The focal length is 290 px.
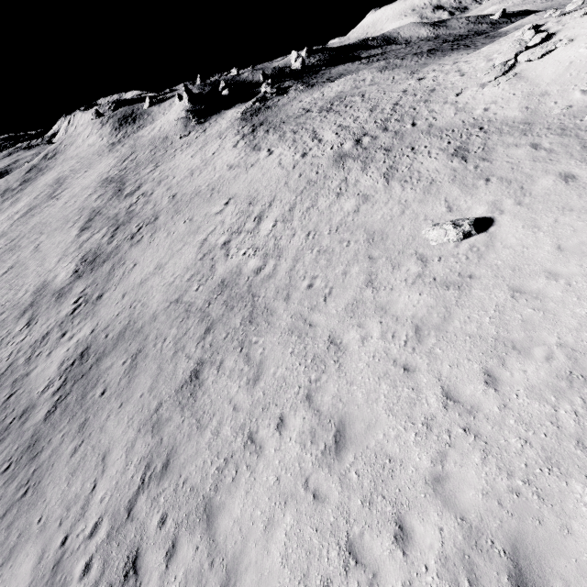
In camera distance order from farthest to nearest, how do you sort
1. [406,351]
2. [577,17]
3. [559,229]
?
[577,17]
[559,229]
[406,351]

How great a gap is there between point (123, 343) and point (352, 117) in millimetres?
25385

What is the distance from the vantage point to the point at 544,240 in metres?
9.80

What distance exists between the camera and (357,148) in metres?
21.3

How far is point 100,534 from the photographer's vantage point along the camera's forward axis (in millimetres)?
8633

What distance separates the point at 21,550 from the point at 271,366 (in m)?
9.31

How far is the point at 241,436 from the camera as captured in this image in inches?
372

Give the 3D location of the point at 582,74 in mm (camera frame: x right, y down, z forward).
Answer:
(14650, -11075, 14859)

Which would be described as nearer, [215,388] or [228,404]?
[228,404]

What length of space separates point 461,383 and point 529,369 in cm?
157

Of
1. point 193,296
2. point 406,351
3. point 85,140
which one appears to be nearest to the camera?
point 406,351

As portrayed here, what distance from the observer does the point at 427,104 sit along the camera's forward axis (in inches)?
844

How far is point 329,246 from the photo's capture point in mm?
14922

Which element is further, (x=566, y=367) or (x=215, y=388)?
(x=215, y=388)

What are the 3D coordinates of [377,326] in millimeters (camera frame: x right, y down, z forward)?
(2946, 1143, 10305)

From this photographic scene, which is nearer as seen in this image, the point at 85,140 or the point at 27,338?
the point at 27,338

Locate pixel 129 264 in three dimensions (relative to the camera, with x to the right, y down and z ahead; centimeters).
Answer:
(-1192, -210, 2138)

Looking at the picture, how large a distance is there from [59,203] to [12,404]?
38.6 m

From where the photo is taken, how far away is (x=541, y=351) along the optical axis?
24.3 ft

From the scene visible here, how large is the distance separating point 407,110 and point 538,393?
22.6 m

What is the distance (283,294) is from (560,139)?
46.3 ft

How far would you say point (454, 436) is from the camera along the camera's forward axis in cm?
688

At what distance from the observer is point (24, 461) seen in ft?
37.8
